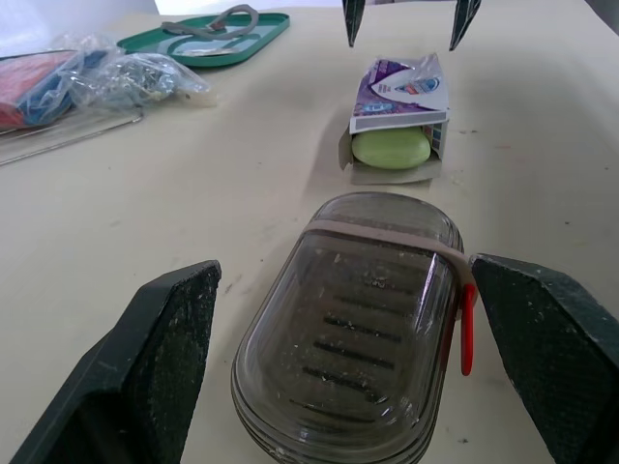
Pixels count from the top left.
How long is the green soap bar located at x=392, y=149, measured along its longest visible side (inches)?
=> Approx. 1.9 in.
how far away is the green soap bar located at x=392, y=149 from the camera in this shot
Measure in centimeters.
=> Approx. 23.1 cm.
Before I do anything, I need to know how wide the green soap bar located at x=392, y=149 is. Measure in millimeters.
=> Approx. 24 mm.
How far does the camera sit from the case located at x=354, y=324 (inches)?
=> Approx. 4.6 in.
